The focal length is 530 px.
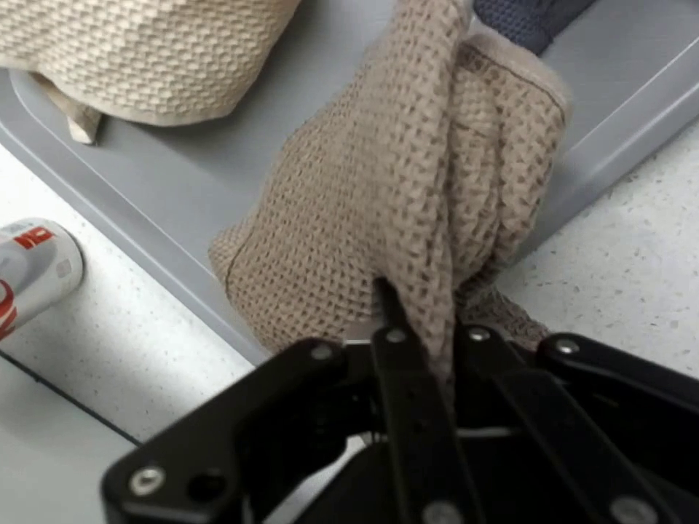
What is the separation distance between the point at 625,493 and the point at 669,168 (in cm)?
21.9

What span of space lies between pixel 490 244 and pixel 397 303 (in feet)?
0.106

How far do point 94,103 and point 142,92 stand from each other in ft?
0.078

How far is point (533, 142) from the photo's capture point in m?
0.147

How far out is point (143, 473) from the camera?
0.272 feet

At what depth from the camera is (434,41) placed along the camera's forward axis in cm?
13.6

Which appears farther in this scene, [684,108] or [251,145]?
[251,145]

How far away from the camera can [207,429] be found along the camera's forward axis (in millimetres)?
93

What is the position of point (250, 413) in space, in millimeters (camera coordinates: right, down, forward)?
(-18, 28, 97)

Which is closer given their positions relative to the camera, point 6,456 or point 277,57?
point 277,57

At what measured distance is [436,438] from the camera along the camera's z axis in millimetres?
85

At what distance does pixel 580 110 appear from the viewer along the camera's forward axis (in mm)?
246

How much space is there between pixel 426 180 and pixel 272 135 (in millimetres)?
165

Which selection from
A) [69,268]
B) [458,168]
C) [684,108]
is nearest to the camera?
[458,168]

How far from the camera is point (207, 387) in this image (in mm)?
361

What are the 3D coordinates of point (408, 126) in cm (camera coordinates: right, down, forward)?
(1.5, -3.4, 13.5)

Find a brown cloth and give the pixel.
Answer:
(363, 212)

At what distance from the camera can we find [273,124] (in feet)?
0.909
